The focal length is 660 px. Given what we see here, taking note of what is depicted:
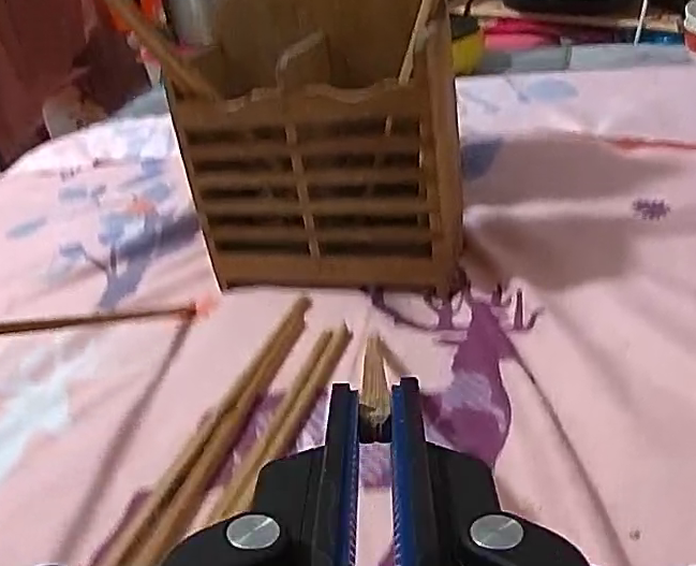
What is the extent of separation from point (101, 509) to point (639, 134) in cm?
43.9

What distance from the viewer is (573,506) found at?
22.0cm

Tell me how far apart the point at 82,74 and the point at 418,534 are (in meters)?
2.282

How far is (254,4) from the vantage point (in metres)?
0.355

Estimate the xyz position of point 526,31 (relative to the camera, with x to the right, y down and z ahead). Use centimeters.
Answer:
(24.5, -34.5, 84.3)

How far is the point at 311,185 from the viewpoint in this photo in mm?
342

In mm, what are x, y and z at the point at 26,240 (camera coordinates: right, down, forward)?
(-269, -32, 505)

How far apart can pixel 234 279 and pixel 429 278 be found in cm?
12.1

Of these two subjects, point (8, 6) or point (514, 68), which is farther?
point (8, 6)

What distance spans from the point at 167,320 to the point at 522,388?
0.205 metres

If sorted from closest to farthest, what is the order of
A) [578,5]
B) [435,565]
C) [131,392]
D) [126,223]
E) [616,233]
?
[435,565]
[131,392]
[616,233]
[126,223]
[578,5]

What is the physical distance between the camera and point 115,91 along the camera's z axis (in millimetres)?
2245

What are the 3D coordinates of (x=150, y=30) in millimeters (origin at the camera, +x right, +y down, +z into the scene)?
(-100, -125, 304)

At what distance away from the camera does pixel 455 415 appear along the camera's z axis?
0.895 ft

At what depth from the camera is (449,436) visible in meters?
0.263

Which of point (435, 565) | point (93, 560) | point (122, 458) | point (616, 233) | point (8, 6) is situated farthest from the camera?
point (8, 6)

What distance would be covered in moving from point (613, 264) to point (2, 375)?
35.2cm

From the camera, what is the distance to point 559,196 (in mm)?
409

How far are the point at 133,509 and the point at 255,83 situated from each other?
250 millimetres

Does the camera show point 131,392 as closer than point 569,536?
No

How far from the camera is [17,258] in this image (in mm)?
474

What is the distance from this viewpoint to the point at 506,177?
43.9 cm

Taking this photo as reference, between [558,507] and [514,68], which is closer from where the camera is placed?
[558,507]
